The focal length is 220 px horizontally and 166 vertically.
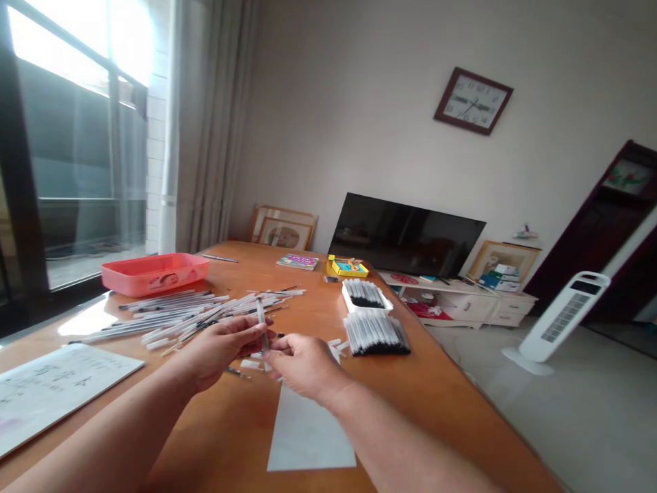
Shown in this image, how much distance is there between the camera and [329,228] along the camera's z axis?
1816 mm

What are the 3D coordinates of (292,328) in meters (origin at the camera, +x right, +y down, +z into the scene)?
(-0.080, 0.249, 0.496)

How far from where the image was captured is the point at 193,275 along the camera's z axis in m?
0.65

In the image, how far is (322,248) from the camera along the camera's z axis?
183.3cm

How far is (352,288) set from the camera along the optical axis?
0.70 metres

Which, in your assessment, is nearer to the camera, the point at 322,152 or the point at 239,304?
the point at 239,304

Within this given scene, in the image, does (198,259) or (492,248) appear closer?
(198,259)

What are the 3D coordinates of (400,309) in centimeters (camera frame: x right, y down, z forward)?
(24.6, 28.3, 70.8)

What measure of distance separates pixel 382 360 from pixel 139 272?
0.73 metres

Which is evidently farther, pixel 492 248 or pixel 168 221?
pixel 492 248

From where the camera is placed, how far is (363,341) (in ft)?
1.52

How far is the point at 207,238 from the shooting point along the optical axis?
4.369ft

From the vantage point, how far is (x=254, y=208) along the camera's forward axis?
186.7cm

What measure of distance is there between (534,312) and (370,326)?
9.661 ft

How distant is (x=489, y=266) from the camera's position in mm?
2287

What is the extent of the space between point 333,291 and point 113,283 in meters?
0.58

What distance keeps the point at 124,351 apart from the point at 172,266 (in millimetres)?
400

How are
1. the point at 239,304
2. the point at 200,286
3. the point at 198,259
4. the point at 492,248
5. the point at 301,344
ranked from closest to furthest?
1. the point at 301,344
2. the point at 239,304
3. the point at 200,286
4. the point at 198,259
5. the point at 492,248

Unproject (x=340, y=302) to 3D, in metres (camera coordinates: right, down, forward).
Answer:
(0.043, 0.245, 0.705)

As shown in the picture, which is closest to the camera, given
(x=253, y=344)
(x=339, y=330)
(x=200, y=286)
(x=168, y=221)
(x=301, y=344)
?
(x=301, y=344)

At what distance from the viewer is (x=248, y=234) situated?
1.88 meters

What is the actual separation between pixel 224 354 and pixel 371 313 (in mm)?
373

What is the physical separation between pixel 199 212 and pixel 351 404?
4.241 feet
